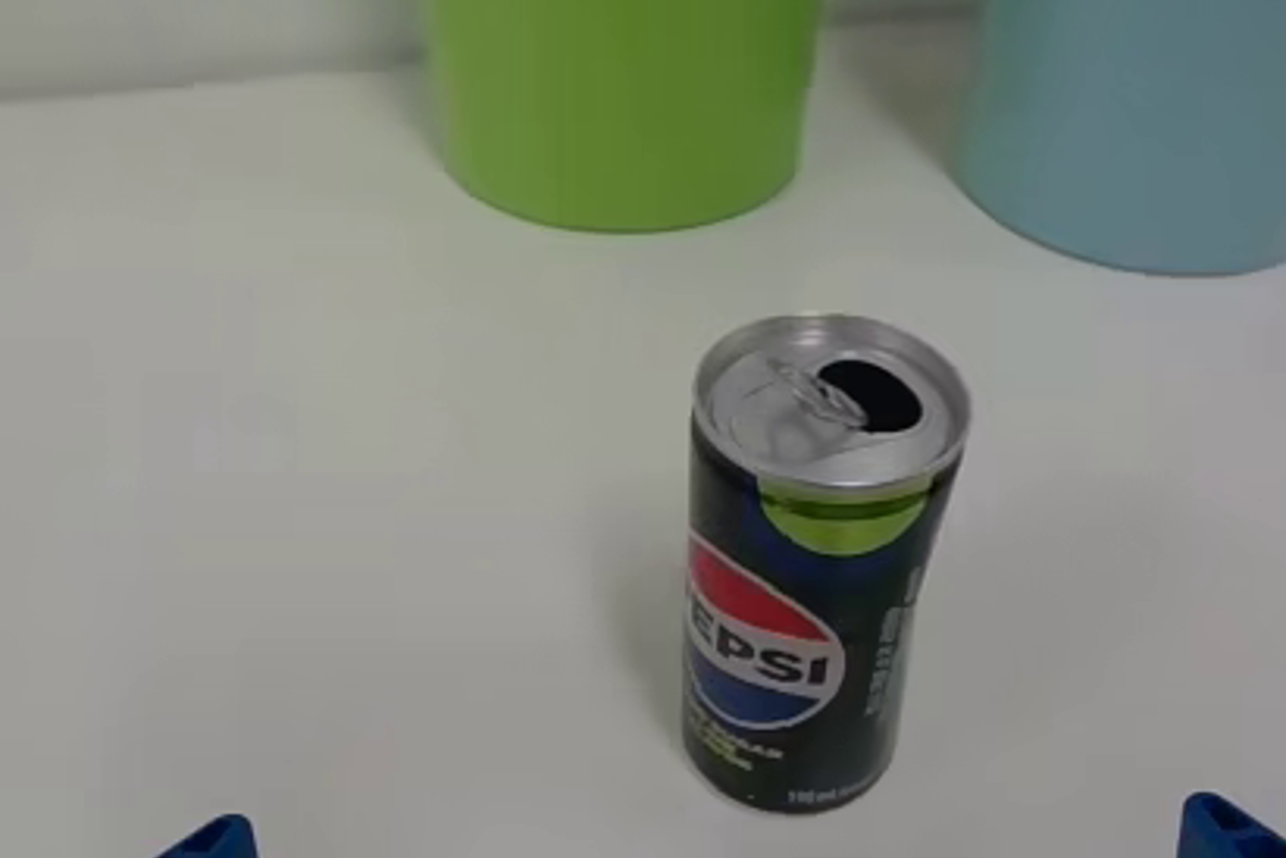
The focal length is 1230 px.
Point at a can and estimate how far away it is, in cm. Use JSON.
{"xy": [811, 599], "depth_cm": 23.0}
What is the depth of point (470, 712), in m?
0.291
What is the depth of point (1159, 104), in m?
0.420
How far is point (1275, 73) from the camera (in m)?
0.407
